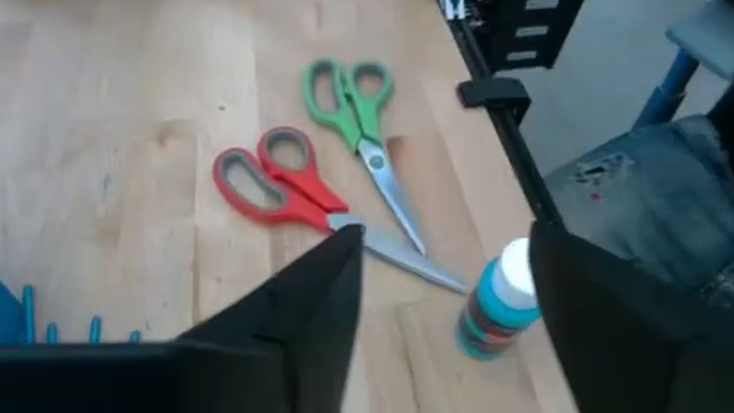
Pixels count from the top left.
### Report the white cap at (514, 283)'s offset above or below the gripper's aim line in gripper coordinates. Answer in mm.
68 mm down

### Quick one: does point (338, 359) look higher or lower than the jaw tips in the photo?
lower

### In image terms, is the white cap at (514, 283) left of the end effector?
nope

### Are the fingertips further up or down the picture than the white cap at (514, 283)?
up

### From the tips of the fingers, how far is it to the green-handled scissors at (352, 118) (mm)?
270 mm

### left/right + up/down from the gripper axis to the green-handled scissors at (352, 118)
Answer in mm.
48 mm left, 44 mm down

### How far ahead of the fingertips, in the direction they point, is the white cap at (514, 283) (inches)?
3.1 in

